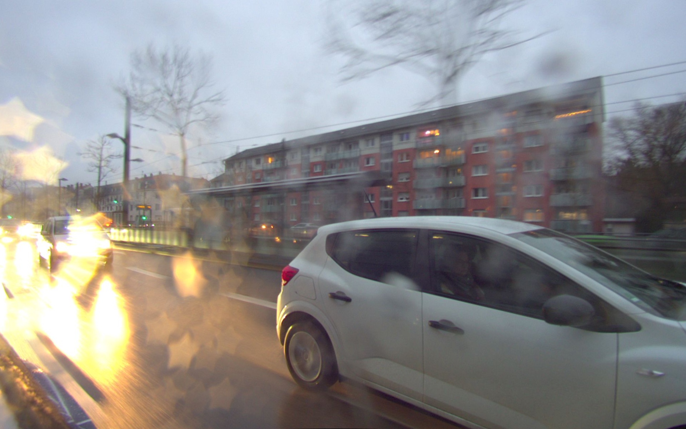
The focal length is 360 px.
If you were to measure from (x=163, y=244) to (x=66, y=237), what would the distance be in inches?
206

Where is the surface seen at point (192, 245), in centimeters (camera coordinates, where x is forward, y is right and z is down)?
(1508, -616, 134)

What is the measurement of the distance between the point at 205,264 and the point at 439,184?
37.7m

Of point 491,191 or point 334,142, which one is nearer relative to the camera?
point 491,191

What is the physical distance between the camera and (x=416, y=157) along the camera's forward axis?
156 feet

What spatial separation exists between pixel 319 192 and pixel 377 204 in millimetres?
41047

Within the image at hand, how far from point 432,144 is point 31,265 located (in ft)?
138

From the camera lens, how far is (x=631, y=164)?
30.5 meters

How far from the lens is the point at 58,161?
33754 millimetres

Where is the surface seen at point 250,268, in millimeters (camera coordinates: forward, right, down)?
(10864, -2658, 1624)

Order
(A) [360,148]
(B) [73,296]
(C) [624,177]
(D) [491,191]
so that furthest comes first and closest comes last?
(A) [360,148] > (D) [491,191] > (C) [624,177] > (B) [73,296]

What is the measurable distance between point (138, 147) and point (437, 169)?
114 ft

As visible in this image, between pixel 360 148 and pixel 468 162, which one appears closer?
pixel 468 162

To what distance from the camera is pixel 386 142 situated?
50671mm

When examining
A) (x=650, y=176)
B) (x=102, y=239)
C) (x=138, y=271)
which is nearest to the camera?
(x=138, y=271)

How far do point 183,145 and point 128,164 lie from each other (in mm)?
5438

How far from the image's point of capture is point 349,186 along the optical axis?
10.2 meters

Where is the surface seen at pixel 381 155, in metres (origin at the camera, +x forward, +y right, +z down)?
(51.45, 6.37, -8.08)

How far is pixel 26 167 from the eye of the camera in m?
33.6

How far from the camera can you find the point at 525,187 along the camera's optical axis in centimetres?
3902

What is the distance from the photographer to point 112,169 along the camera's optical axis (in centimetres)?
2570

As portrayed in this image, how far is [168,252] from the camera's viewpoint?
49.1 ft

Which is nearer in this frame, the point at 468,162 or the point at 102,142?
the point at 102,142
